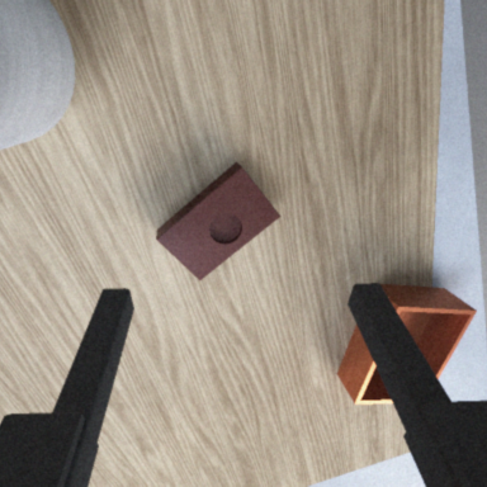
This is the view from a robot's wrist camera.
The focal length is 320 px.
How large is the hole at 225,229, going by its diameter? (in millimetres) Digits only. 19
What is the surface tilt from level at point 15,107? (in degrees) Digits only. 90
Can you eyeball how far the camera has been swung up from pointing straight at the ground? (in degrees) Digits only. 27
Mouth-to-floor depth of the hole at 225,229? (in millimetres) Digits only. 4
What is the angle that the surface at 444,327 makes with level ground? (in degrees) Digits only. 90
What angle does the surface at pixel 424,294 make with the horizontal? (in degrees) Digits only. 90
